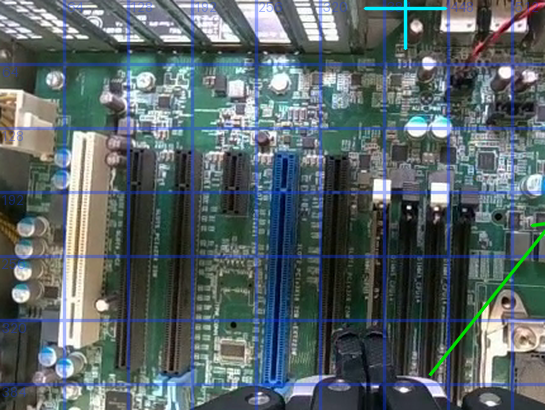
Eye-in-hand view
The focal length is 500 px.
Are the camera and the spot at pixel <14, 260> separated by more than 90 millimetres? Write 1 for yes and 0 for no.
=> 1
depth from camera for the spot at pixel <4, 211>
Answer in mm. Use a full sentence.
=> The depth at the spot at pixel <4, 211> is 217 millimetres.
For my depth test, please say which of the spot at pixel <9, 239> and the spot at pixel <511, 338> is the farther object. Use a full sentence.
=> When the spot at pixel <9, 239> and the spot at pixel <511, 338> are compared by camera distance, the farther is the spot at pixel <9, 239>.
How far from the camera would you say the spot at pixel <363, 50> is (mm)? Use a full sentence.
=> The spot at pixel <363, 50> is at a depth of 199 millimetres.
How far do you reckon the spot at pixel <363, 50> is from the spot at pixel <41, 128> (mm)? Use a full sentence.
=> The segment joining the spot at pixel <363, 50> and the spot at pixel <41, 128> has a length of 135 millimetres.
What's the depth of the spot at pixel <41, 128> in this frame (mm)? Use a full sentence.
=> Looking through the camera, the spot at pixel <41, 128> is about 213 millimetres away.
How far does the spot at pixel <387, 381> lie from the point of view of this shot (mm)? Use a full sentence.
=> The camera is separated from the spot at pixel <387, 381> by 118 millimetres.
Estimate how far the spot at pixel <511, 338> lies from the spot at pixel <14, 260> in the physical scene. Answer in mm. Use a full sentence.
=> distance from the spot at pixel <14, 260> to the spot at pixel <511, 338> is roughly 207 millimetres
